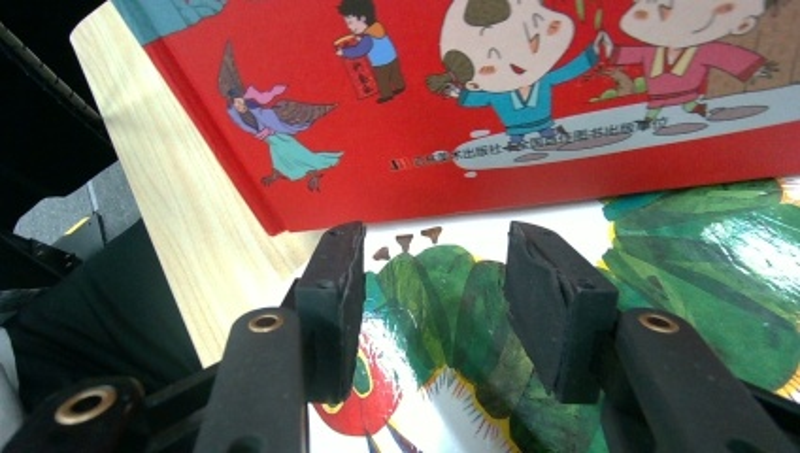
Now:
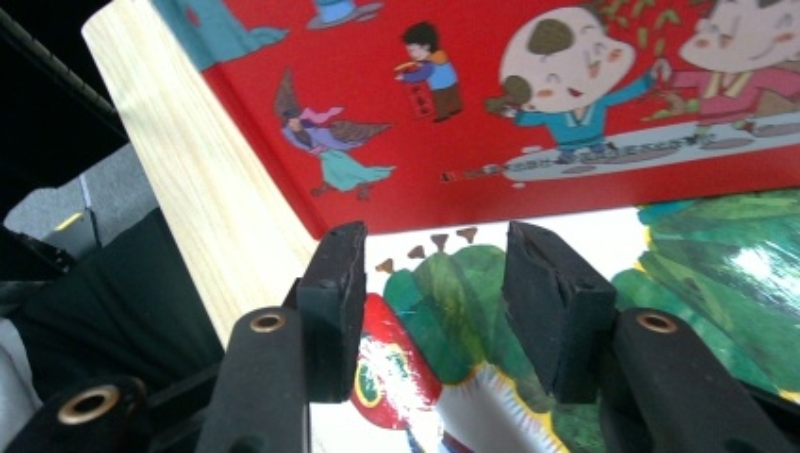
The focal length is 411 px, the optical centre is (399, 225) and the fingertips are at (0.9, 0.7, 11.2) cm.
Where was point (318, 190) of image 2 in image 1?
[268, 179]
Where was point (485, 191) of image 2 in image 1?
[437, 181]
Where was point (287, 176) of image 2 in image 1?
[237, 163]
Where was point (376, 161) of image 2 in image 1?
[324, 146]
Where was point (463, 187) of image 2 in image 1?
[414, 177]
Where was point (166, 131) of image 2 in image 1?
[148, 136]
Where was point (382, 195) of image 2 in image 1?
[332, 185]
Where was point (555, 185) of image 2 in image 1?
[508, 175]
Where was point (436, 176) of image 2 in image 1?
[386, 164]
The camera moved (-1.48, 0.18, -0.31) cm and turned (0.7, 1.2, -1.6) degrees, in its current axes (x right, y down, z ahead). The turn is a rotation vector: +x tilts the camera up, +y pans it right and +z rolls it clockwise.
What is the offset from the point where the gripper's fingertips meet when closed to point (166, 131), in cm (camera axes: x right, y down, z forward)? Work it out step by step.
In image 1: (148, 136)
Lens distortion: small
Corrected for the turn = (148, 136) rotated by (-0.7, -1.2, 1.6) degrees = (139, 133)
Shift in x = 139 - 166 = -27 px
Pixels from centre = 139 - 399 = -260 px
Depth = (focal length * move right - pixels from centre * move ahead) / shift = (411 * (-1.48) - (-260) * (-0.31)) / (-27) = (-608.28 - 80.6) / (-27) = -688.88 / (-27) = 25.5 cm
Right of the camera = (x - centre x) * depth / focal length = (166 - 399) * 25.5 / 411 = -14.5 cm
Down from the camera = (y - centre y) * depth / focal length = (131 - 225) * 25.5 / 411 = -5.8 cm
Offset = (right, down, depth) - fingertips = (-14.5, -5.8, 25.5) - (0.9, 0.7, 11.2) = (-15.4, -6.5, 14.3) cm
Is that point where the fingertips would close? no
